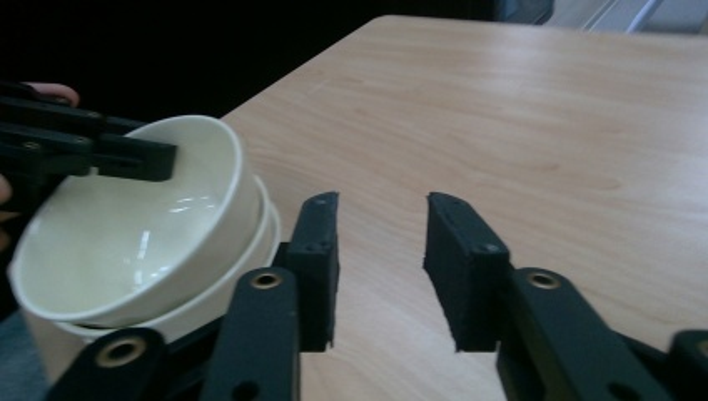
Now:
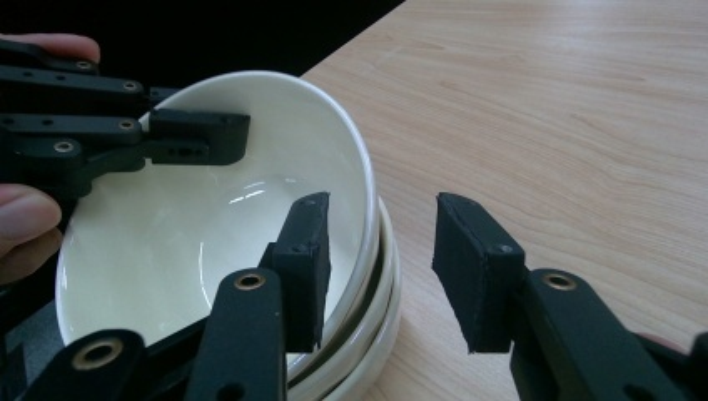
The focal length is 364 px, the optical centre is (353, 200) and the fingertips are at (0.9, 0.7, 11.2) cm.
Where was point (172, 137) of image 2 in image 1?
[116, 153]
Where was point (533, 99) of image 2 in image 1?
[423, 122]
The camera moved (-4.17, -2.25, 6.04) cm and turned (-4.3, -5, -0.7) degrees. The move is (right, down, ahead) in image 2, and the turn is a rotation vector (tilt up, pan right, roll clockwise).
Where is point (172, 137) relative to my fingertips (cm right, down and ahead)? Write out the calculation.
In image 1: (116, 153)
Lens distortion: small, but the parallax is too slight for a reliable depth
Depth: about 14.6 cm
Right of the camera = (x - centre x) * depth / focal length = (172 - 353) * 14.6 / 364 = -7.3 cm
Down from the camera = (y - centre y) * depth / focal length = (137 - 200) * 14.6 / 364 = -2.5 cm
Offset = (right, down, depth) - fingertips = (-7.3, -2.5, 14.6) - (0.9, 0.7, 11.2) = (-8.2, -3.2, 3.4) cm
Between the fingers? no
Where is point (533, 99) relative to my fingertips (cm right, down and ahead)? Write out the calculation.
In image 1: (423, 122)
Lens distortion: small
With the camera's turn undone = (423, 122) rotated by (4.3, 5, 0.7) degrees = (459, 92)
Parallax in x = 459 - 533 = -74 px
Pixels from centre = 459 - 353 = 106 px
Depth = (focal length * move right - pixels from centre * move ahead) / parallax = (364 * (-4.17) - 106 * 6.04) / (-74) = (-1517.88 - 640.24) / (-74) = -2158.12 / (-74) = 29.2 cm
Right of the camera: about 14.6 cm
Down from the camera: about -8.1 cm
Offset = (right, down, depth) - fingertips = (14.6, -8.1, 29.2) - (0.9, 0.7, 11.2) = (13.7, -8.8, 18.0) cm
Between the fingers? no
